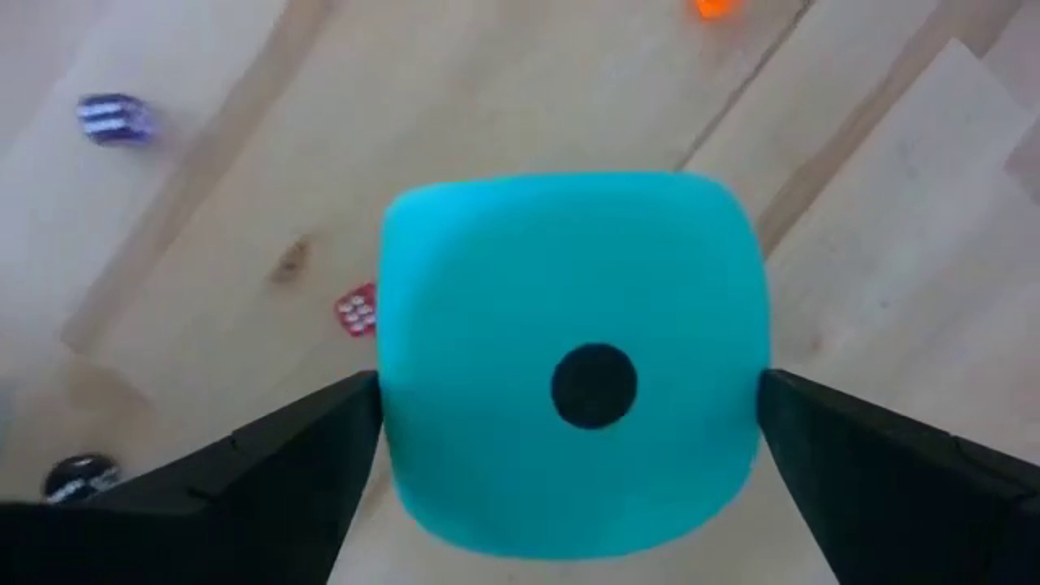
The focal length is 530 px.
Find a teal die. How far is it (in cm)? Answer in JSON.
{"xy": [572, 306], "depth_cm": 10.1}
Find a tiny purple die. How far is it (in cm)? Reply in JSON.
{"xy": [117, 122], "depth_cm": 15.5}
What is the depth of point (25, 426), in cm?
18.0
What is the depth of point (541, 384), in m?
0.103
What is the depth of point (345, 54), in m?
0.168
